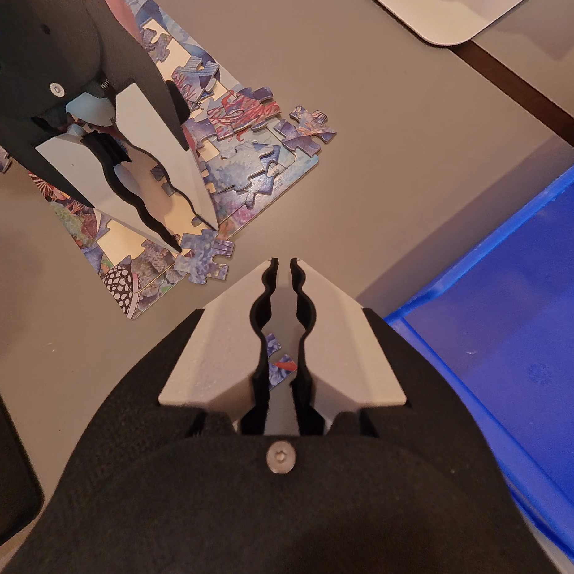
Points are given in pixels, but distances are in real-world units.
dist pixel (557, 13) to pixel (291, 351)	37.7 centimetres
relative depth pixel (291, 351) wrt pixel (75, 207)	-3.9 centimetres
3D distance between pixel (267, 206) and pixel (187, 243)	7.7 centimetres
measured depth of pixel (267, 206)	21.8 centimetres
